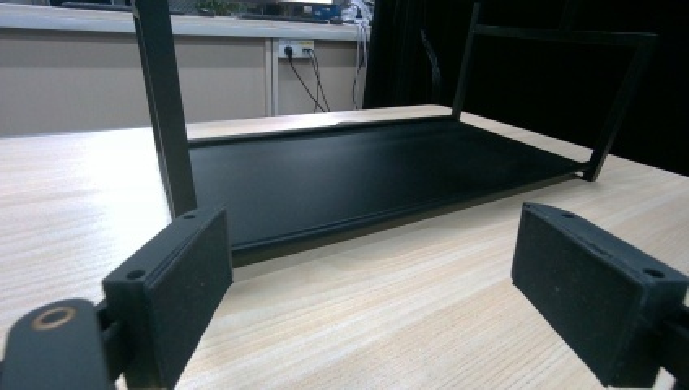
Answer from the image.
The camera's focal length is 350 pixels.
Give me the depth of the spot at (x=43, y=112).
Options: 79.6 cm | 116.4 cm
116.4 cm

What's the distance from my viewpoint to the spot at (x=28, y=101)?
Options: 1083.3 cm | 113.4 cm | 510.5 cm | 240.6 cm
113.4 cm

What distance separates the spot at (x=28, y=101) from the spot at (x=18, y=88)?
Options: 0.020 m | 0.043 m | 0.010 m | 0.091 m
0.043 m

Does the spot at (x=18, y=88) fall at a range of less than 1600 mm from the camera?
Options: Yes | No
Yes

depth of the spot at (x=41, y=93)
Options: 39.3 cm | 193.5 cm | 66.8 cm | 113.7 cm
113.7 cm

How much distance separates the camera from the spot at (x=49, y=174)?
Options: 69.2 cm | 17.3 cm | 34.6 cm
34.6 cm

